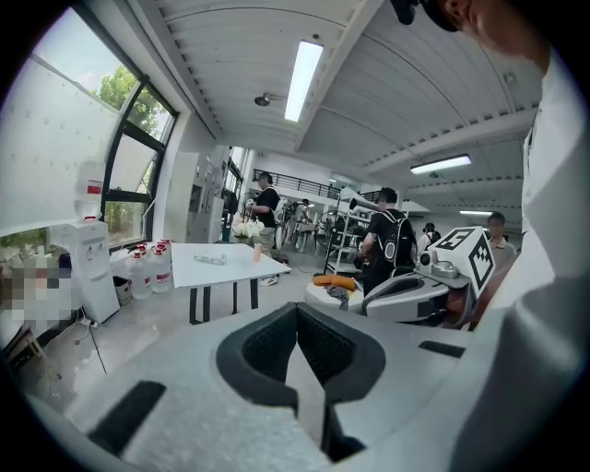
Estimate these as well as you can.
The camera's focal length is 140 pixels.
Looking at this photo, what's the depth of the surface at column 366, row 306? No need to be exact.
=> 15 centimeters or so.
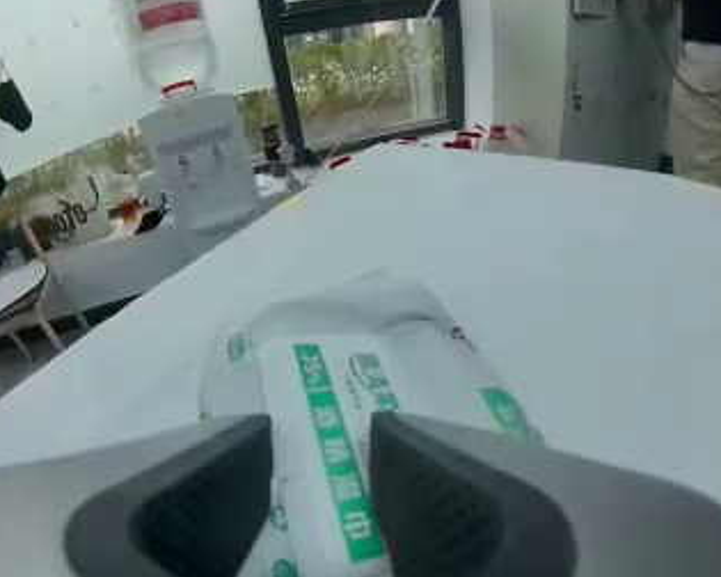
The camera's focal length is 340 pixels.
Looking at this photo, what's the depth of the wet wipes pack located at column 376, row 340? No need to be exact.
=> 15 centimeters or so.
